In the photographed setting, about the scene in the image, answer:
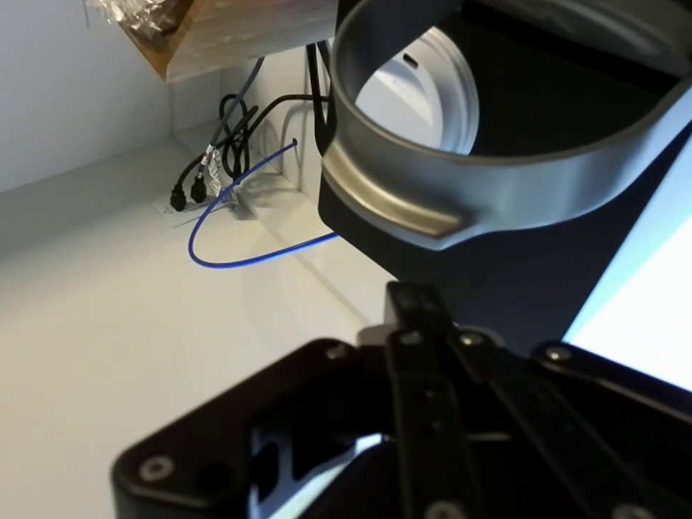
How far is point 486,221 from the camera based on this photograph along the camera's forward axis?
17.4cm

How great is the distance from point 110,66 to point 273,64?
0.884 ft

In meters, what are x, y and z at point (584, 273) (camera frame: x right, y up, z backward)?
(0.121, -0.007, -0.279)

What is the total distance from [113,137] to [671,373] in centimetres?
93.1

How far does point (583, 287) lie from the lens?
283mm

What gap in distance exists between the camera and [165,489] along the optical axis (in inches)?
3.11

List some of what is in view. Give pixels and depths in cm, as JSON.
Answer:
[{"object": "handle", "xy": [495, 188], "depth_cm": 16.3}, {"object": "wooden shelf", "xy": [251, 35], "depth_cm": 36.8}]

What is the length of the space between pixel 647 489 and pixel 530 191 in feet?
0.336

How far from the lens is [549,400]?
0.326 ft

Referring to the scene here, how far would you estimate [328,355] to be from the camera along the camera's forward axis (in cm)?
11.7

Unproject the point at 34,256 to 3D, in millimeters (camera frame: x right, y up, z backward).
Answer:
(-486, 5, -798)

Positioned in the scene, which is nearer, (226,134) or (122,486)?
(122,486)

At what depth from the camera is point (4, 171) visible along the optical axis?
83.9 cm

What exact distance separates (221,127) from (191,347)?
14.28 inches

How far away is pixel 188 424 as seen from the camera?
0.307 ft

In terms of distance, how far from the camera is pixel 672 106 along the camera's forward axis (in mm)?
168

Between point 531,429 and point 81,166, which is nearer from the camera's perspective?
point 531,429

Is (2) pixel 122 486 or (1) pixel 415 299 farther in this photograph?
(1) pixel 415 299
